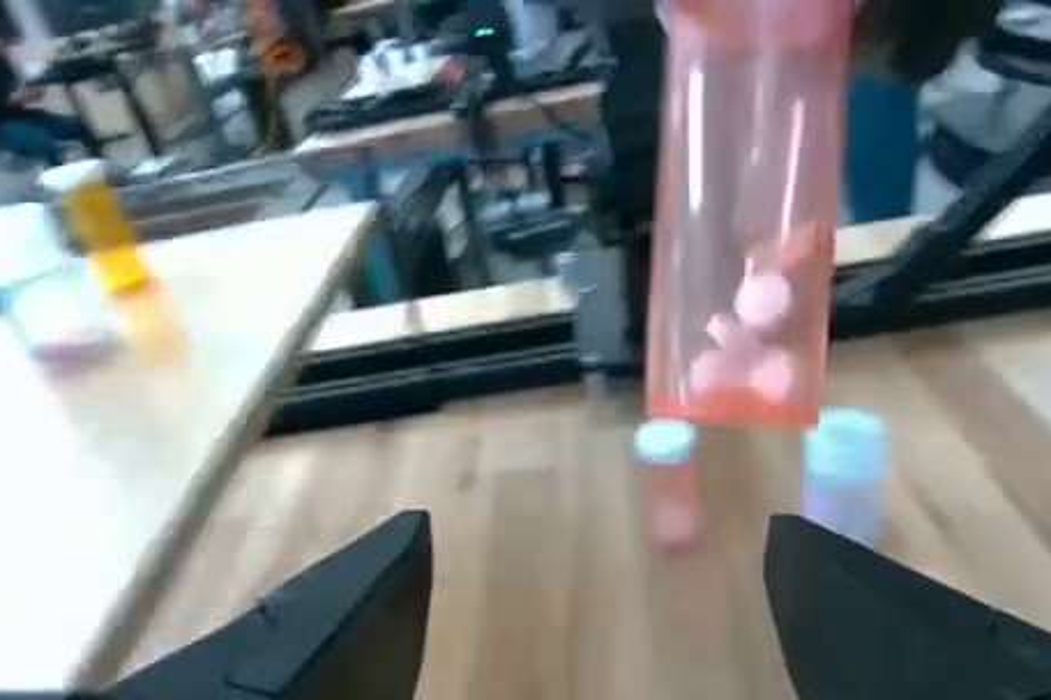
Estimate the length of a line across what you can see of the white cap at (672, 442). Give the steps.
Actual span ≈ 2.6 cm
Edges: (634, 442), (694, 442)
Span in pixels = 694 − 634 = 60 px
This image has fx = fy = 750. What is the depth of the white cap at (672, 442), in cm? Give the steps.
Distance = focal length × actual span ÷ span in pixels = 750 × 2.6 ÷ 60 = 32.5 cm
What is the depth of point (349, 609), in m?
0.073
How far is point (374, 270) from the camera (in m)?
1.642
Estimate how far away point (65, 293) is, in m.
0.289
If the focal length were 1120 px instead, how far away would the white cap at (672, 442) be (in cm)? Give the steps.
Distance = focal length × actual span ÷ span in pixels = 1120 × 2.6 ÷ 60 = 48.5 cm
